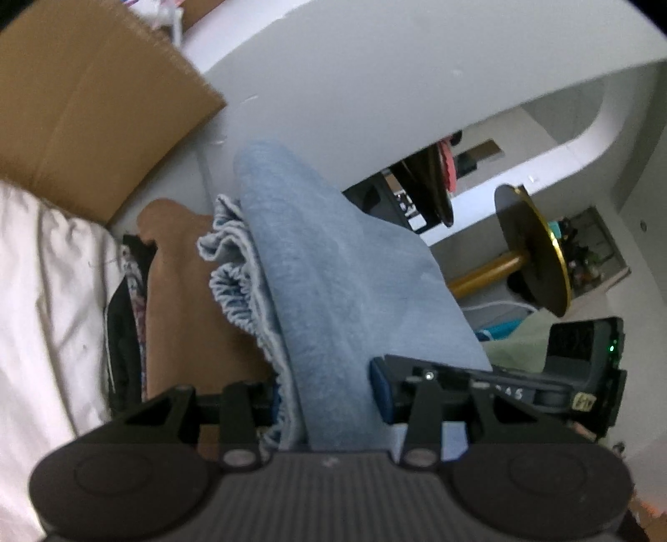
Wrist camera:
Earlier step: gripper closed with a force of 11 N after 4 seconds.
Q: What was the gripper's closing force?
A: The gripper's closing force was 11 N.
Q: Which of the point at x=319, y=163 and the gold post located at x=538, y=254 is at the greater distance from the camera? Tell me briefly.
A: Looks like the gold post located at x=538, y=254.
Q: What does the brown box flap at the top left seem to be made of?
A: It seems to be made of cardboard.
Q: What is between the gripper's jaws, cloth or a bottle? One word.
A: Cloth
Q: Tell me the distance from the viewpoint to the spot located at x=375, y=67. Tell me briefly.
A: Estimated at 21.7 cm.
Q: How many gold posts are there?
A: Just one
